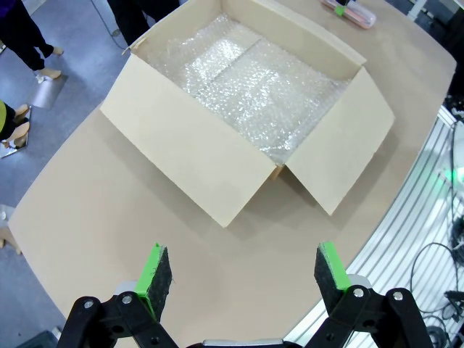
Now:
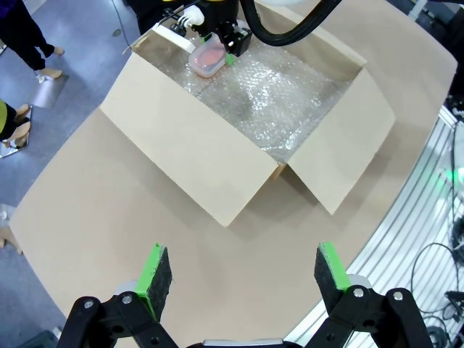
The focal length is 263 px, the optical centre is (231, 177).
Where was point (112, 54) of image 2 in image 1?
[110, 54]
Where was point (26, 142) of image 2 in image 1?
[25, 142]
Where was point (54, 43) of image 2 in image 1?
[53, 44]
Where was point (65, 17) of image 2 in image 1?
[64, 17]
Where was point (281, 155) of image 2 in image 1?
[280, 156]
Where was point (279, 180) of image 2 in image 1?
[278, 180]
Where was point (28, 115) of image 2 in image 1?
[27, 115]
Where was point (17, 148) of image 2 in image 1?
[16, 148]
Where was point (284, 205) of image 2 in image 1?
[283, 205]
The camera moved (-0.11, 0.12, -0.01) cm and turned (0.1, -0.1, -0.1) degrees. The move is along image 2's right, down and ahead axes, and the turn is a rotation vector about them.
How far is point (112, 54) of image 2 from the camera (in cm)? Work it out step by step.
Same point in image 1: (110, 54)
Lens distortion: too large to triangulate
Depth by eye ≈ 174.7 cm
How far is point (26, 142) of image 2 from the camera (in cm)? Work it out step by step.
Same point in image 1: (25, 142)
Lens distortion: too large to triangulate
Depth by eye ≈ 159.5 cm
